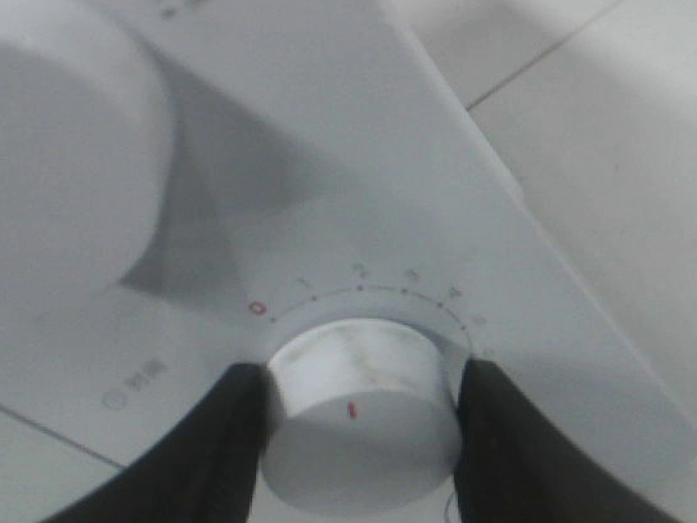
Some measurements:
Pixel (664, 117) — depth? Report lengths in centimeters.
Maybe 26.4 centimeters.
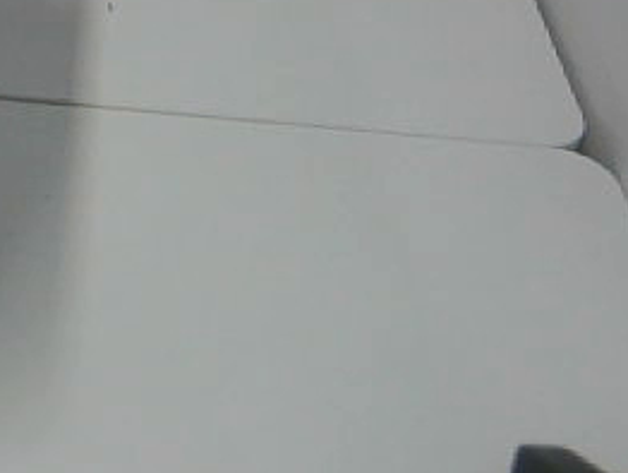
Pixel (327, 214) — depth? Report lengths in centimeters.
Maybe 58.5 centimeters.
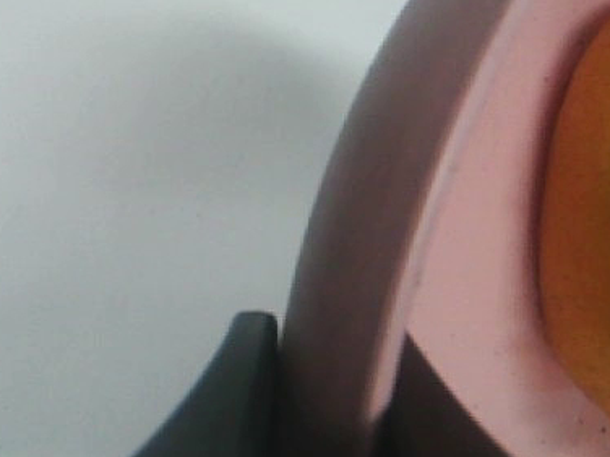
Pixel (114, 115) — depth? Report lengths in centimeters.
Maybe 28.7 centimeters.
